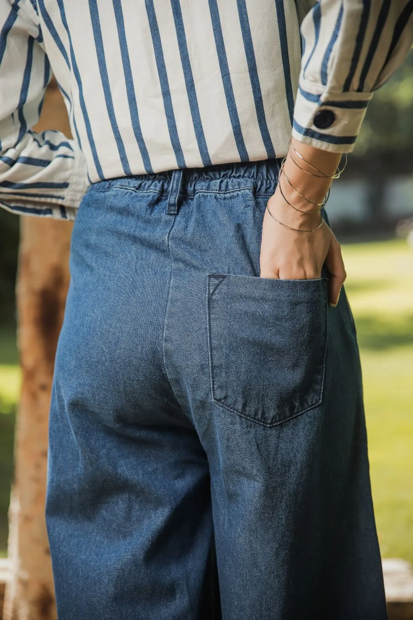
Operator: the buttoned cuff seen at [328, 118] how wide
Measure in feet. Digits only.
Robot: 0.3
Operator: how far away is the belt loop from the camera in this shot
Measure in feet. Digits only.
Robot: 4.1
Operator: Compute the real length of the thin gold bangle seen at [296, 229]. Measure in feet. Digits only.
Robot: 0.2
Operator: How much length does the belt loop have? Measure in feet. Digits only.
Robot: 0.2
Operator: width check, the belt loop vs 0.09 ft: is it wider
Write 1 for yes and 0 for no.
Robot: 0
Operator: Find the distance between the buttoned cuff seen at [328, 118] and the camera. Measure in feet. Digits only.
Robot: 3.8
